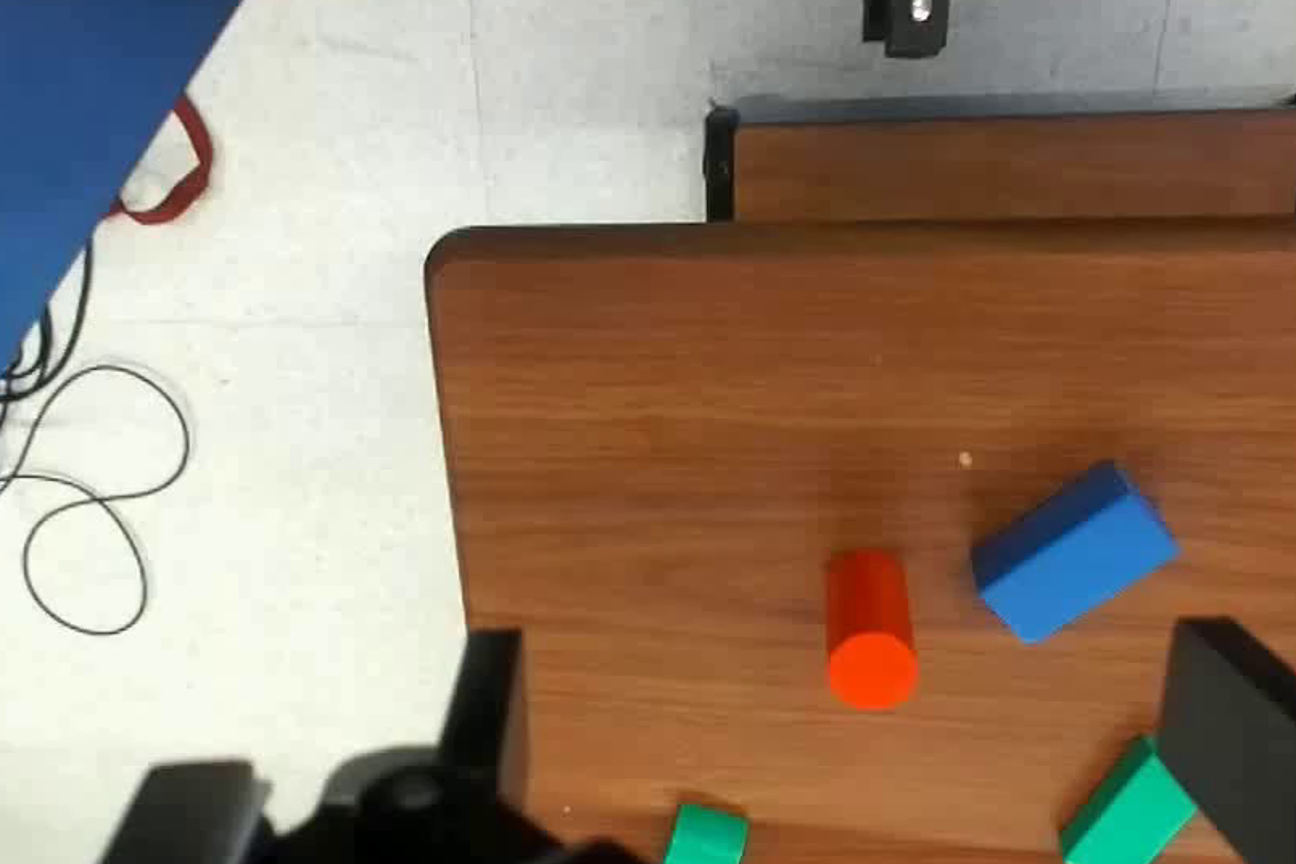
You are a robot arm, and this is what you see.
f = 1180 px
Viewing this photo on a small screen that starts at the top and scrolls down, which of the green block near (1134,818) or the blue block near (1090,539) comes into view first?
the blue block
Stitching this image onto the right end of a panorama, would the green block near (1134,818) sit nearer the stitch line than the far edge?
no
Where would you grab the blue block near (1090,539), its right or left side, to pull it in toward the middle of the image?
left
